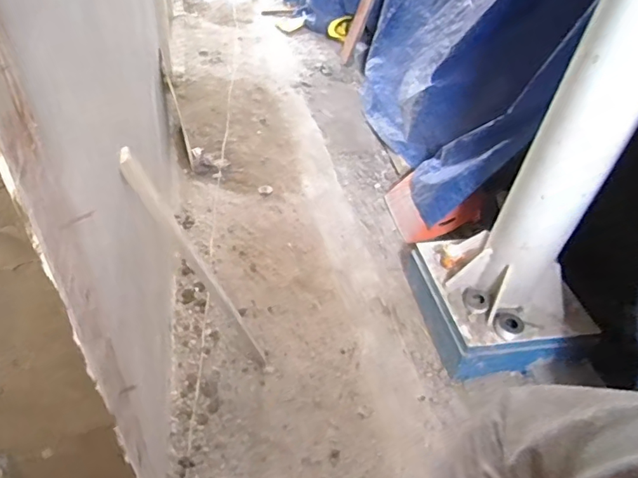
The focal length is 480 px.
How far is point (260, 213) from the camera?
2.483 meters

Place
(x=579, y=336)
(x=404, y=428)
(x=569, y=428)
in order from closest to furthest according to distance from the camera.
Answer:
(x=569, y=428), (x=404, y=428), (x=579, y=336)

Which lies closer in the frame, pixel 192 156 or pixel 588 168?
pixel 588 168

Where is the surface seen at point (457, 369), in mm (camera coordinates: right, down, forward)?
(526, 501, 1887)

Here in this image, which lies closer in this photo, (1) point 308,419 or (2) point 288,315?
(1) point 308,419

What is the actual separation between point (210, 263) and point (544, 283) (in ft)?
4.443

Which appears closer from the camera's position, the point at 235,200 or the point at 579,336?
the point at 579,336

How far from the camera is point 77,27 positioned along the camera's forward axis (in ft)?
2.271

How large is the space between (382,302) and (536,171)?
0.820m

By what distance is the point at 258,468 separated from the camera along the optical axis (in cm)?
147.5

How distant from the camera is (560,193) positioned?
1628 millimetres

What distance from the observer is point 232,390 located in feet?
5.500

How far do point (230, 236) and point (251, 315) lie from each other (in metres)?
0.514

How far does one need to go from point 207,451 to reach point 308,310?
73.0 centimetres

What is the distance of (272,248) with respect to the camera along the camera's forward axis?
2352 mm

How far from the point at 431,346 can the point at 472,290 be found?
28.7cm

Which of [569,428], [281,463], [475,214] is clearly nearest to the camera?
[569,428]

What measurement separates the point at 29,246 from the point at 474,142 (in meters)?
2.108

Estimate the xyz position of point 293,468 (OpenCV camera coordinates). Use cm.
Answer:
(-8.2, 72.2, 150.3)

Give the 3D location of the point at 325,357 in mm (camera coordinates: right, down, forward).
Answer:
(21, 459, 1862)

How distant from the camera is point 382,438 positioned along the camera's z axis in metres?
1.647

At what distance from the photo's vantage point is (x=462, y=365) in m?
1.848

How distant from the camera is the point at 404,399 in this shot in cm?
178.3
